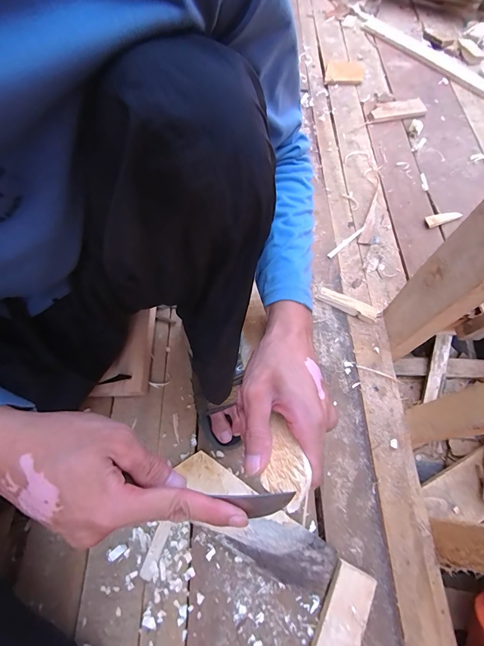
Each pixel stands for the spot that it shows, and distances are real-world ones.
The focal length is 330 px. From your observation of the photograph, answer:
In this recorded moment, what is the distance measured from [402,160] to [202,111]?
2.887 feet

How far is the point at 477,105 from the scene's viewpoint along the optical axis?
1.00 m

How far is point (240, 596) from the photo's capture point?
1.542 feet

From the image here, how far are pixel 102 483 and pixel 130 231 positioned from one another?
17.2 centimetres

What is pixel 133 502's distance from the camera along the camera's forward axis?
225 mm

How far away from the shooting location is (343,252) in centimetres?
72.9

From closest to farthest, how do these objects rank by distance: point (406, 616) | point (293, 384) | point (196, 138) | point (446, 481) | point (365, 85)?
point (196, 138) → point (293, 384) → point (406, 616) → point (446, 481) → point (365, 85)

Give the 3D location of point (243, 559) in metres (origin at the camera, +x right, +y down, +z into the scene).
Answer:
(0.003, 0.342, 0.483)

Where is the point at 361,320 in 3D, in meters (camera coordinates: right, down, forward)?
(0.242, -0.007, 0.652)

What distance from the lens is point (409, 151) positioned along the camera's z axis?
0.88m

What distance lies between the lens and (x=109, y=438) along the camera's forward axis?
234 millimetres

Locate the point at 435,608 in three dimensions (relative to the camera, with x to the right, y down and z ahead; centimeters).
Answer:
(27.6, 40.4, 46.6)

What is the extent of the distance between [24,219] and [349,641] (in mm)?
607

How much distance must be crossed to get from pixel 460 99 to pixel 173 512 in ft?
4.59

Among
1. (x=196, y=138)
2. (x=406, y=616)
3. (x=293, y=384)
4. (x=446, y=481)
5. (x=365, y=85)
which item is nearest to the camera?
(x=196, y=138)

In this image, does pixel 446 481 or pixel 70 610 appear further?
pixel 446 481

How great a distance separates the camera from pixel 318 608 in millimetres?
466

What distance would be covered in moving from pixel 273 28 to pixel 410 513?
633 millimetres

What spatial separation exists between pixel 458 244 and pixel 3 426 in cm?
52.4

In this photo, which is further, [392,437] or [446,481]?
[446,481]

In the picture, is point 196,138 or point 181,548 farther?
point 181,548

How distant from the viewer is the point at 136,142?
177 millimetres

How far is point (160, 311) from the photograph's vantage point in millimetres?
655
